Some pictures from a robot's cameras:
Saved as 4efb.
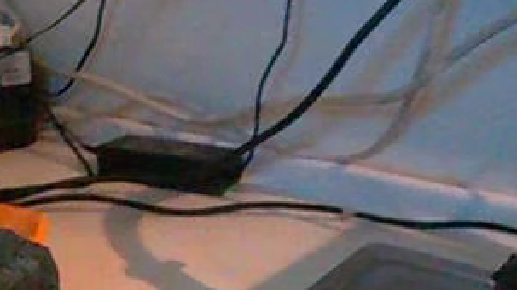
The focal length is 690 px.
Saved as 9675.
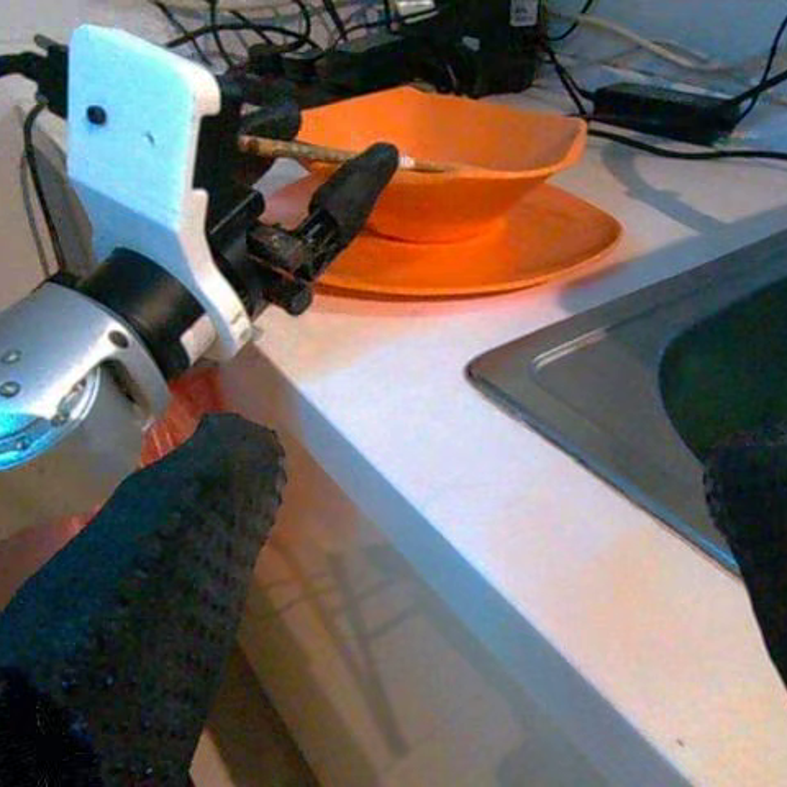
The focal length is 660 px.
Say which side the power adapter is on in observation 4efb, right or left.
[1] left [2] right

[1] left

